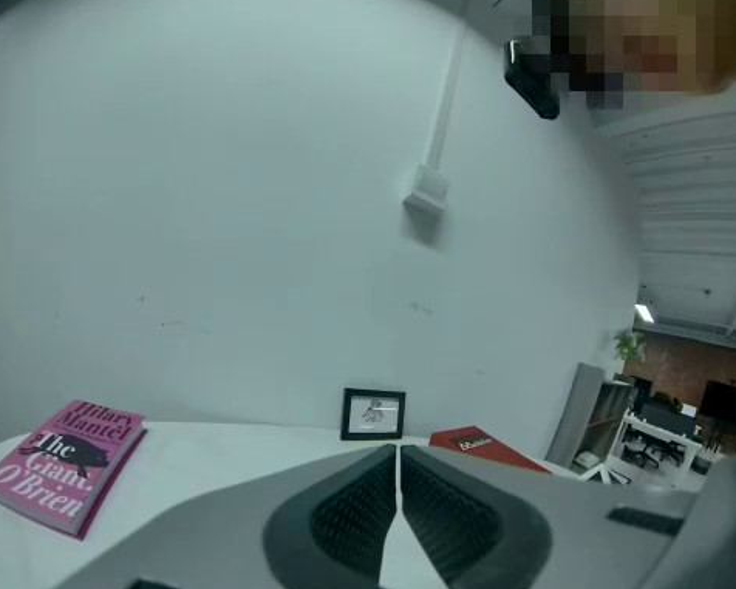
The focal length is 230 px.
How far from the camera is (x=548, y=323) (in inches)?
28.16

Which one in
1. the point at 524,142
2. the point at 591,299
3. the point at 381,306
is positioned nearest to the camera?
the point at 381,306

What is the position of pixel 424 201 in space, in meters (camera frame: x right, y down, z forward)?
(0.120, -0.207, 0.499)

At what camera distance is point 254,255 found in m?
0.433

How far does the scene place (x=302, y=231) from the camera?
0.460 meters

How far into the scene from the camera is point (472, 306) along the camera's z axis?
1.942ft

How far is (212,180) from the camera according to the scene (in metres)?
0.404

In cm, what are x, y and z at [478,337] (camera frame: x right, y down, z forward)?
(31.0, 11.6, 60.2)

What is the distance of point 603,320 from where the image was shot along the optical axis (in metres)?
0.908

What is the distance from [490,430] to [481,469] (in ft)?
2.582

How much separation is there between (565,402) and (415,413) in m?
0.881

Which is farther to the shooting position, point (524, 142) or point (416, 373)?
point (524, 142)

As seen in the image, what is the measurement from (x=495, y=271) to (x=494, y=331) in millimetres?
177

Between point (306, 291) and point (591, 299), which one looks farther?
point (591, 299)

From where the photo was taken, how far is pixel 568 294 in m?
0.757

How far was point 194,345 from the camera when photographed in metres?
0.396

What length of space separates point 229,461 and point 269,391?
16.1 cm

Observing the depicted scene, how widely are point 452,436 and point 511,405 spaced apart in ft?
1.202

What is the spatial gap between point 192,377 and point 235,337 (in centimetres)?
12.5

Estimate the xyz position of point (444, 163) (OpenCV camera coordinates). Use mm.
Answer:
(187, -343, 555)

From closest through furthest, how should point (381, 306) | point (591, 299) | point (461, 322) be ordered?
1. point (381, 306)
2. point (461, 322)
3. point (591, 299)

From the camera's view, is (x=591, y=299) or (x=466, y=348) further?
(x=591, y=299)

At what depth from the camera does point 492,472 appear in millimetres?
61
